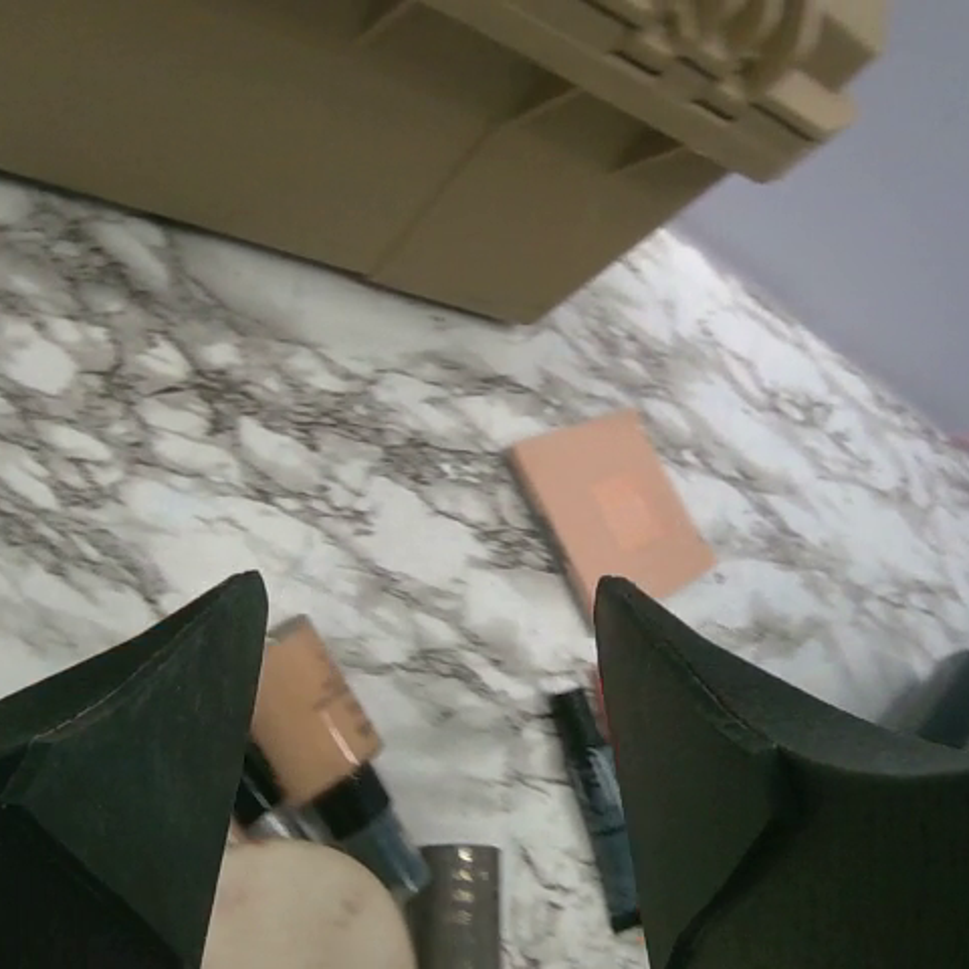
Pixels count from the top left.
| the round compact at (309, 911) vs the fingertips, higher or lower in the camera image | Lower. |
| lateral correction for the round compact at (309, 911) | Left. |
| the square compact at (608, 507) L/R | Right. |
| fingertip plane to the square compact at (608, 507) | 0.173 m. |
